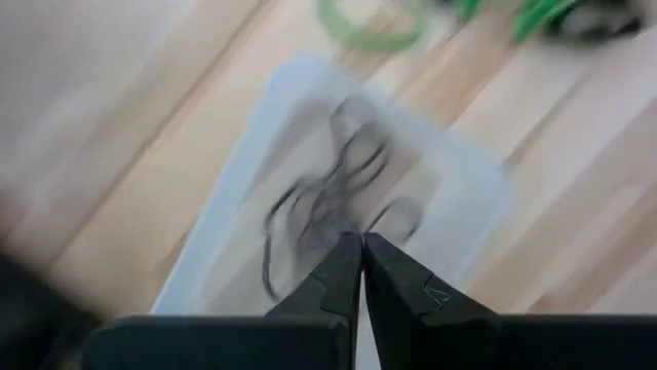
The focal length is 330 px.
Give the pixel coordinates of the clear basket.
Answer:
(466, 169)

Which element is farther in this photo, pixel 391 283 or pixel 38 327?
pixel 38 327

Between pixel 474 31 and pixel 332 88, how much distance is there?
0.322 feet

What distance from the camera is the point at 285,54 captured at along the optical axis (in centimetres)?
20.8

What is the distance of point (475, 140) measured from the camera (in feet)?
0.72

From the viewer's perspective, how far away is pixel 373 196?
0.22m

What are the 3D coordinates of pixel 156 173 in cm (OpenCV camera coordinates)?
(-11.4, -1.0, 21.6)

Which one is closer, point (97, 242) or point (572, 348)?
point (572, 348)

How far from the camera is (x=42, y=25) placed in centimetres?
20.0

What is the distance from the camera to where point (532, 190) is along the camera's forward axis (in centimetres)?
22.8

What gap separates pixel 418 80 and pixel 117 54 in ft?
0.62

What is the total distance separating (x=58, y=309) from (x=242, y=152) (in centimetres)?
15.2

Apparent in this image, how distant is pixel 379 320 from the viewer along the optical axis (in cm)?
8.3

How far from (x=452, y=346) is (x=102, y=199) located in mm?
241

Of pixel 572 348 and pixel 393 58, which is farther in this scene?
pixel 393 58

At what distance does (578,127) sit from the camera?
0.22 meters

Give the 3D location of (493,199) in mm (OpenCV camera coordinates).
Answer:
(111, 8, 228)

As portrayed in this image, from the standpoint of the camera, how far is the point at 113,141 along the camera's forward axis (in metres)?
0.21
